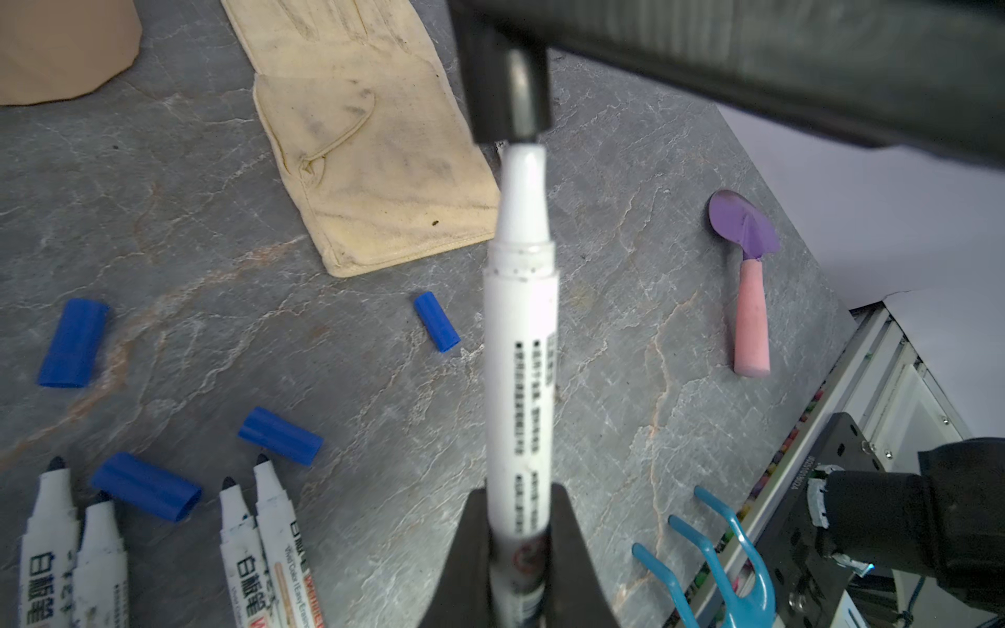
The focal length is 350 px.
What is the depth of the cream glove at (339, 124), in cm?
25.0
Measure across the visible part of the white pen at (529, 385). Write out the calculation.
True size ≈ 1.3 cm
Endpoints: (485, 385), (554, 385)
Apparent size = 554 − 485 = 69 px
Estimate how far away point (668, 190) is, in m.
0.36
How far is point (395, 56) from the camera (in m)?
0.26
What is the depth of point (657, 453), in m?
0.26
